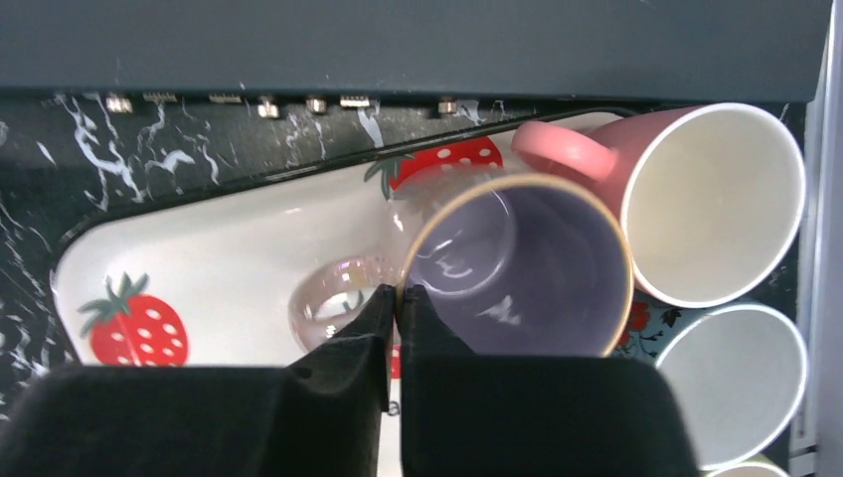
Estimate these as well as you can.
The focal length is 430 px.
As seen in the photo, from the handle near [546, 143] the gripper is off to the left.
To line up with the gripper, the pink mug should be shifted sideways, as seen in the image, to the left.
